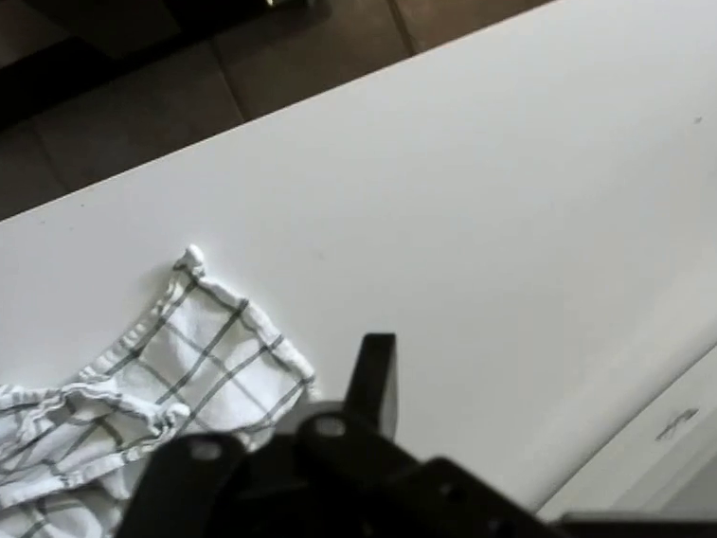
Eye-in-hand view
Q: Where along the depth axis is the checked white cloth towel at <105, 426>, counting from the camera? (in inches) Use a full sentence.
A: Along the camera's viewing axis, the checked white cloth towel at <105, 426> is 18.5 in out.
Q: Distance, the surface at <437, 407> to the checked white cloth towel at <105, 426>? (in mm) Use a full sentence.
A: The vector from the surface at <437, 407> to the checked white cloth towel at <105, 426> has a length of 237 mm.
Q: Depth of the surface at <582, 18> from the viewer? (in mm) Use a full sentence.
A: From the viewpoint of this photo, the surface at <582, 18> is 519 mm away.
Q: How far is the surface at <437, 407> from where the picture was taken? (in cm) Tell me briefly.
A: The depth of the surface at <437, 407> is 54.6 cm.
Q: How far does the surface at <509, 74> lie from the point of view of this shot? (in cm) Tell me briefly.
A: The surface at <509, 74> sits 51.8 cm from the camera.
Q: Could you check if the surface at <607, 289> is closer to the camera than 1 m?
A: Yes
